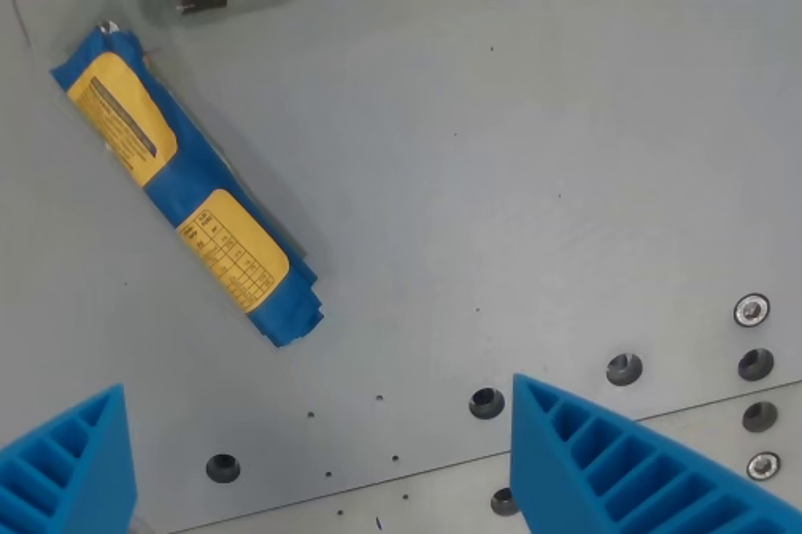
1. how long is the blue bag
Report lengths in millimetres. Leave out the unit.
152
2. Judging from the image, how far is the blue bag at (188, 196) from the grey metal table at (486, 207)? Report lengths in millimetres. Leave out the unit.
139
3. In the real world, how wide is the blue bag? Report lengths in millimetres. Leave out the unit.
36
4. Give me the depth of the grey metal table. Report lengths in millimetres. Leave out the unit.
446
